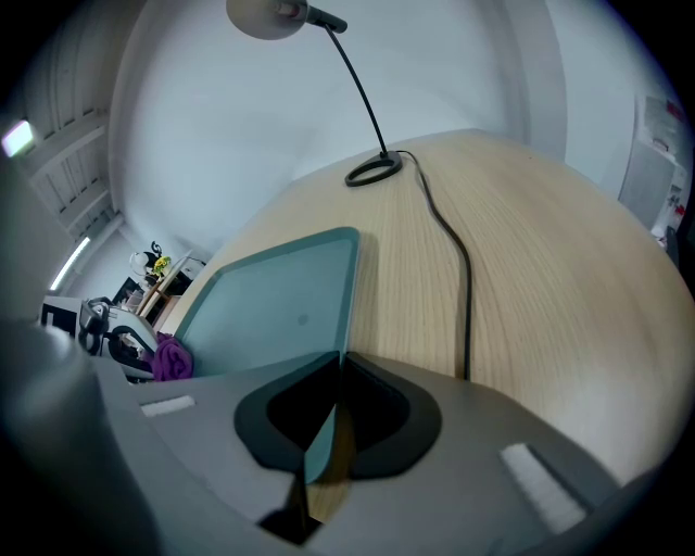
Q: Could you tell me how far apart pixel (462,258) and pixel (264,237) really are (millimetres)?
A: 379 millimetres.
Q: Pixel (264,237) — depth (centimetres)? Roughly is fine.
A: 35 centimetres.
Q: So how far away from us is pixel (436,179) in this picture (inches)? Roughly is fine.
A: 9 inches.
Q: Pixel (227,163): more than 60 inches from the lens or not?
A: Nope.
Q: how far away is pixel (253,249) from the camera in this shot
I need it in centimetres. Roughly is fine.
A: 33 centimetres.
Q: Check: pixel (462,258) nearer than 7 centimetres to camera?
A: Nope.
